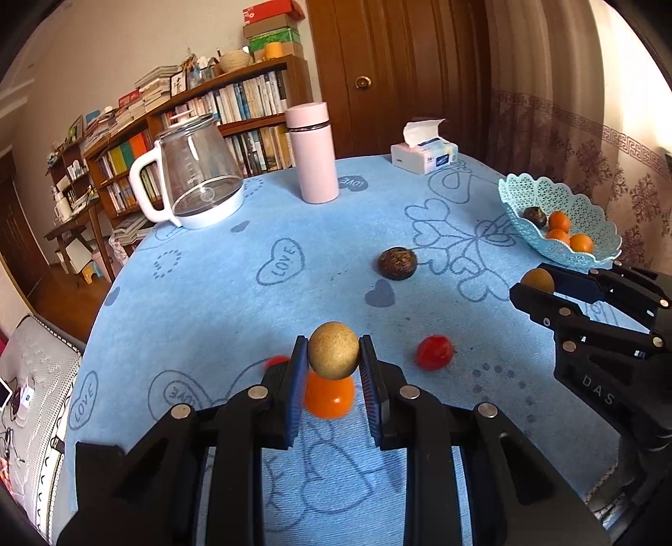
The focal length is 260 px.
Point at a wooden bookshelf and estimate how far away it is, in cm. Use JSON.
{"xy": [299, 93], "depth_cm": 84.2}
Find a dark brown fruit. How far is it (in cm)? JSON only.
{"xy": [397, 262], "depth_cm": 25.5}
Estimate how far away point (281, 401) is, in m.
0.072
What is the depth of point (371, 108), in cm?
101.7
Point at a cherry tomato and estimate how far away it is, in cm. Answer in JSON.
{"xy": [435, 351], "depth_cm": 17.5}
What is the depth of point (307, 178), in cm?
38.5
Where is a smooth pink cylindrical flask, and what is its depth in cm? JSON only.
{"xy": [309, 126], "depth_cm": 32.4}
